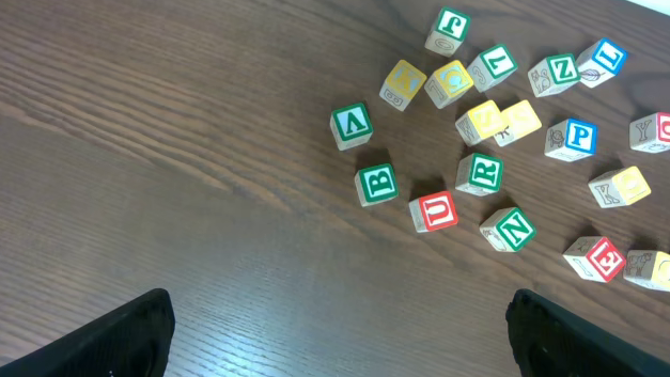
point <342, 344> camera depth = 308 mm
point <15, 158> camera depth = 313 mm
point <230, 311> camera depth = 306 mm
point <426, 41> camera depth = 355 mm
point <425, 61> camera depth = 357 mm
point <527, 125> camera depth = 321 mm
